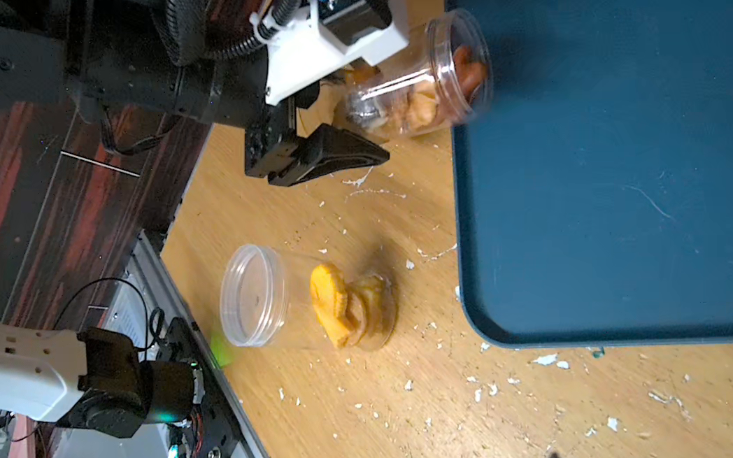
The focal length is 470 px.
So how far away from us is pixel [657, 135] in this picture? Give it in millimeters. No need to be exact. 281 millimeters
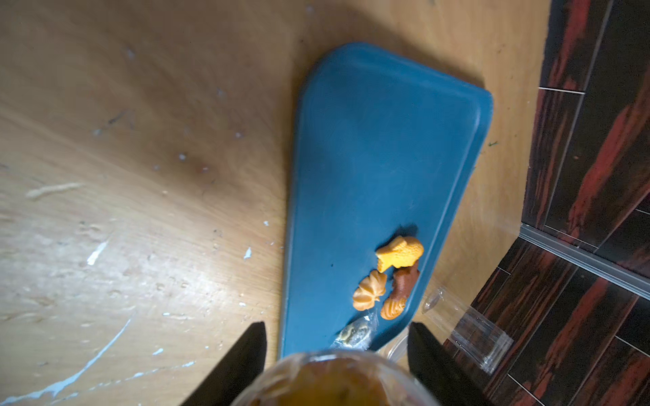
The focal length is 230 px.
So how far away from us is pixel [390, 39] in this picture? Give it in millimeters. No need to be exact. 139 millimeters
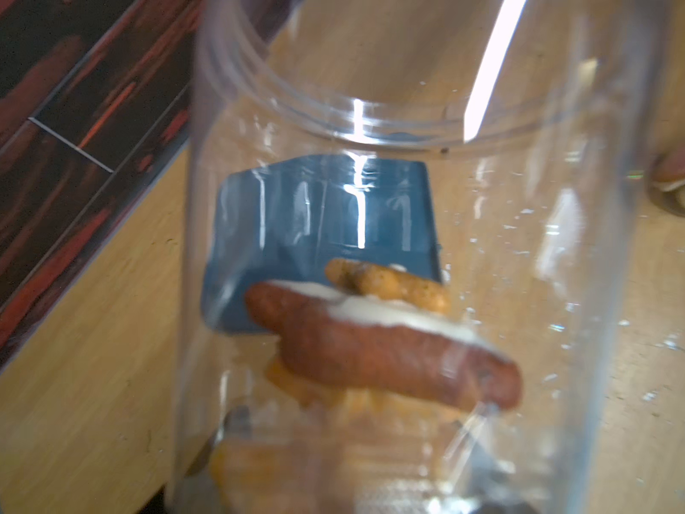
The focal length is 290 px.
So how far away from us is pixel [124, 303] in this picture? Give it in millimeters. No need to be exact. 400 millimeters
